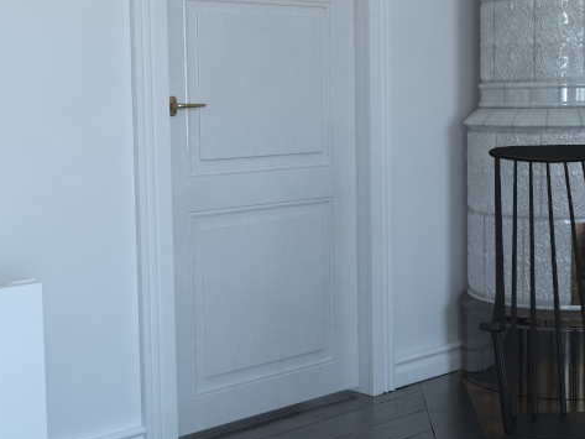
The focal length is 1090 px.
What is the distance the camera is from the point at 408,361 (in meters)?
4.32

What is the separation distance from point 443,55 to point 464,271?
907 mm

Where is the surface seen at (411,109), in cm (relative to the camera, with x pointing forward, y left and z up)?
(425, -47, 43)

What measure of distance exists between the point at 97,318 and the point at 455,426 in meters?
1.31

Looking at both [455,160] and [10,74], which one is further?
[455,160]

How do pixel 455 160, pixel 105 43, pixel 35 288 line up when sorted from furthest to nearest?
pixel 455 160
pixel 105 43
pixel 35 288

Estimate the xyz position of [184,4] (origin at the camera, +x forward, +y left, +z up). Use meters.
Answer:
(3.54, 0.35, 0.70)

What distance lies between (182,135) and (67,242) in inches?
22.2

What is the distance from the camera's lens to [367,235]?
4127mm

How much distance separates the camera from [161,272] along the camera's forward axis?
346 centimetres

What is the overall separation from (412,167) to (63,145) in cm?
157

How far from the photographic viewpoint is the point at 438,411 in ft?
13.0

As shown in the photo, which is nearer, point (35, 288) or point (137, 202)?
point (35, 288)

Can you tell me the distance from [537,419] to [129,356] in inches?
52.5

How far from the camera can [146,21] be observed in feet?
11.0

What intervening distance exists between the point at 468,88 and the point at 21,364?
8.25ft

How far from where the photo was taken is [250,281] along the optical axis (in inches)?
150

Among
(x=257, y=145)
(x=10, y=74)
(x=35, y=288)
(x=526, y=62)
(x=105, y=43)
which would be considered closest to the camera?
(x=35, y=288)

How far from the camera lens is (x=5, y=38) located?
121 inches

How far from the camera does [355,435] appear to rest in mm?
3712

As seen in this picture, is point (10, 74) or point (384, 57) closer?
point (10, 74)

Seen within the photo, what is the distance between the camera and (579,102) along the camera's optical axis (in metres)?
4.01

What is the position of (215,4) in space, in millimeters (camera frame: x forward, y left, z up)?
(3633, 257, 722)
